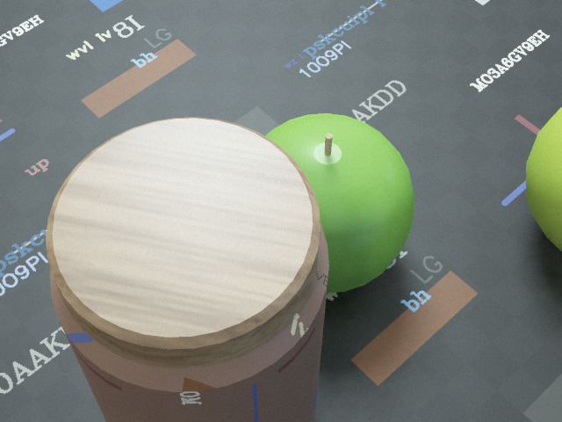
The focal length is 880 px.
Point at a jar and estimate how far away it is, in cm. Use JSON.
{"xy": [191, 275], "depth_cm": 20.5}
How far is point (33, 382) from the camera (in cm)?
33.9
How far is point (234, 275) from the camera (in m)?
0.205
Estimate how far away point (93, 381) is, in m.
0.232
